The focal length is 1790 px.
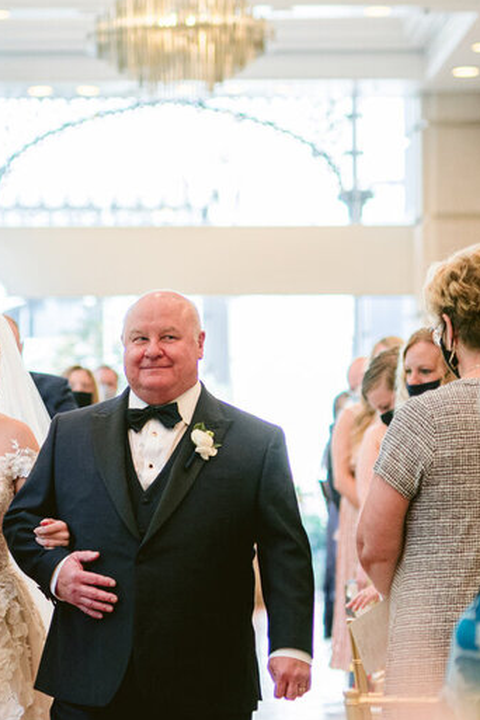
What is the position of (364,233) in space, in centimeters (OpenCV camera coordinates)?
(118, -120, 1704)

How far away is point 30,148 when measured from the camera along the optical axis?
673 inches

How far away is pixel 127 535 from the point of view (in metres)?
4.46

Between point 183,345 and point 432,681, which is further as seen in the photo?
point 183,345

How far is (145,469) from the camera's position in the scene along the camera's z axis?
4587 millimetres

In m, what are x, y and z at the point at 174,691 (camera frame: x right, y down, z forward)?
(-0.16, 0.81, 4.40)

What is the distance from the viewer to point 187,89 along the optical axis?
39.7ft

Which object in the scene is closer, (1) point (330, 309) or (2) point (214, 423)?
(2) point (214, 423)

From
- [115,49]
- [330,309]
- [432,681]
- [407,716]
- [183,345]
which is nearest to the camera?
[407,716]

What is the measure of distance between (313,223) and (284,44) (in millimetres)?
2393

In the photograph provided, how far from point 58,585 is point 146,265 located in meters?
12.5

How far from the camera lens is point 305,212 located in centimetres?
1715

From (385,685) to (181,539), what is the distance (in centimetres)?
72

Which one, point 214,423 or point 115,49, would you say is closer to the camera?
point 214,423

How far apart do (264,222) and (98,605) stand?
1280 cm

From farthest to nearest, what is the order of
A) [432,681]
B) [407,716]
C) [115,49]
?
1. [115,49]
2. [432,681]
3. [407,716]

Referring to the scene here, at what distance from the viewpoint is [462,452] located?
3.87 meters

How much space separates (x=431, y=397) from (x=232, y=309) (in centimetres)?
1314

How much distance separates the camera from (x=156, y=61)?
11507 mm

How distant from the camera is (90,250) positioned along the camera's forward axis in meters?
16.9

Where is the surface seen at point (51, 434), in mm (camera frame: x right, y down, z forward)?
(-491, 194, 4633)

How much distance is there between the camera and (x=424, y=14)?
14.5 meters

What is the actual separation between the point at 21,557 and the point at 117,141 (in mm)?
12761
